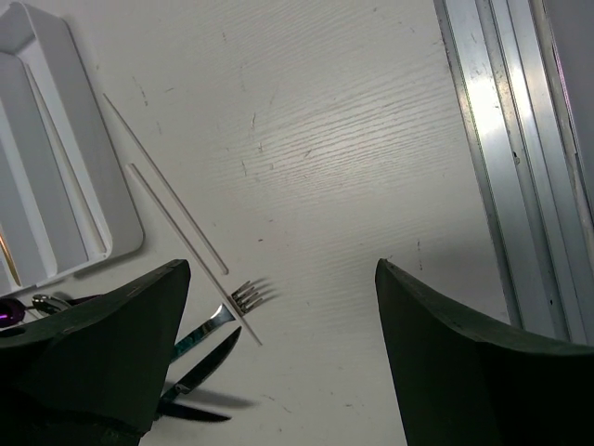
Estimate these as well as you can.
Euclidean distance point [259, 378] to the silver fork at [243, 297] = 8.6 cm
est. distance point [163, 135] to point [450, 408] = 35.8 cm
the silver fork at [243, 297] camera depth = 36.1 cm
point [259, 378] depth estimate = 37.0 cm
